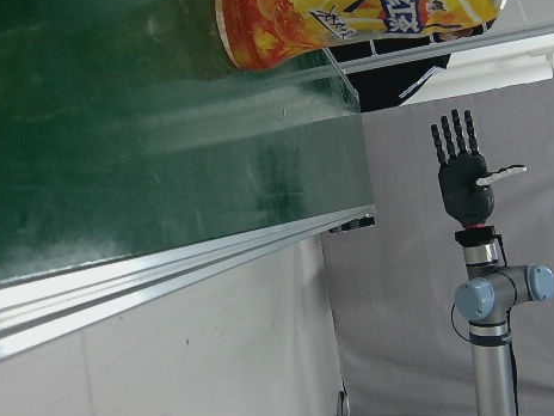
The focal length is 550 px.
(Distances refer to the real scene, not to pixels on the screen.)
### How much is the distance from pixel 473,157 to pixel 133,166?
The distance is about 1.10 metres.

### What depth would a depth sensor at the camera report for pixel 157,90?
About 0.25 metres from the camera.

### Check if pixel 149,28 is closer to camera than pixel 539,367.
yes

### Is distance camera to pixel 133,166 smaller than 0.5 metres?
yes

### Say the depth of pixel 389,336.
Around 1.60 metres.

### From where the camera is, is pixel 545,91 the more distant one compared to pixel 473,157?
yes

